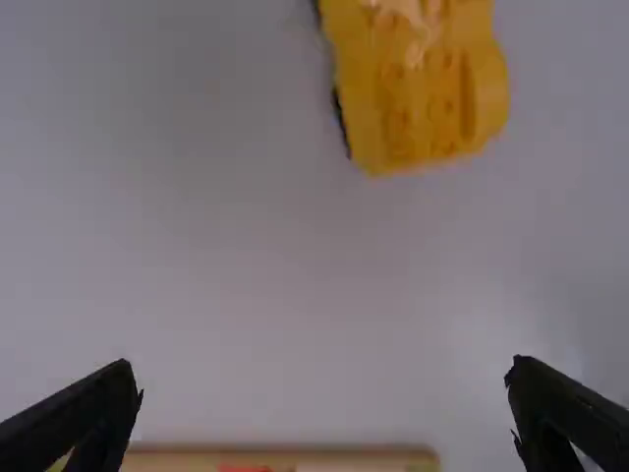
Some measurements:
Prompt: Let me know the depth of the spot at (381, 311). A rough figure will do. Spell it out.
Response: twenty-three centimetres

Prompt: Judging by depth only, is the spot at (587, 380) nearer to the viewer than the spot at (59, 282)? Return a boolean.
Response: false

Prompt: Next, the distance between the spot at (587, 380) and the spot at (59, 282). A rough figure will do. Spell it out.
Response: thirty-seven centimetres

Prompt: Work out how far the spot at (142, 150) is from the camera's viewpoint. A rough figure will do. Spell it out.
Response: sixteen centimetres

